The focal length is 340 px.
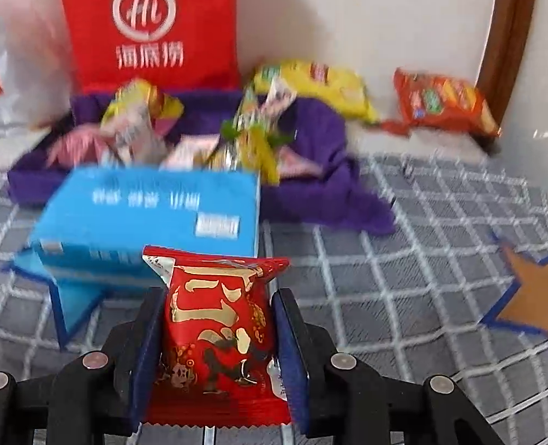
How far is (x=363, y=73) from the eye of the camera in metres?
0.516

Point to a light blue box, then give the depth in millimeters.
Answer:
[153, 217], 202 millimeters

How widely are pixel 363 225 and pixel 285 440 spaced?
0.187m

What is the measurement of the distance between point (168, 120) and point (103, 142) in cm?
10.3

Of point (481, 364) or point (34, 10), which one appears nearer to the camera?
point (481, 364)

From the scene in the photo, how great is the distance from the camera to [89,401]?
0.058m

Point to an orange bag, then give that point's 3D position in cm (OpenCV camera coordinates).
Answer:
(442, 102), at (27.3, -18.1, 45.9)

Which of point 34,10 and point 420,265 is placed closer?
point 420,265

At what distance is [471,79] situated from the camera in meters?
0.519

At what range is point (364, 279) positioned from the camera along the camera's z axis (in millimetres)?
252

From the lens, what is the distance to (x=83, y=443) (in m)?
0.046

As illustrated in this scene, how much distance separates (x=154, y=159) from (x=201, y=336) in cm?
26.0

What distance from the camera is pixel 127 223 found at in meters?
0.197

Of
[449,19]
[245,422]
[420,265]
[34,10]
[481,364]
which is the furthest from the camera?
[449,19]

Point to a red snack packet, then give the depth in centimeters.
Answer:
(221, 343), 9.4 centimeters

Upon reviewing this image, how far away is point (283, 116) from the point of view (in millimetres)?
405

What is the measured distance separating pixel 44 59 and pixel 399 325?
1.720 feet

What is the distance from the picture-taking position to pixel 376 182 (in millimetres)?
335

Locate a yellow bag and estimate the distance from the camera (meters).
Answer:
[317, 86], 0.437 meters

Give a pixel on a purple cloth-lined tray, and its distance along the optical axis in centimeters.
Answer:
[39, 182], 25.4 centimeters

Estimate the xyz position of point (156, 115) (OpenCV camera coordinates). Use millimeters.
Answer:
(-131, -123, 353)

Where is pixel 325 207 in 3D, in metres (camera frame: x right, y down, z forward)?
(0.043, -0.012, 0.277)
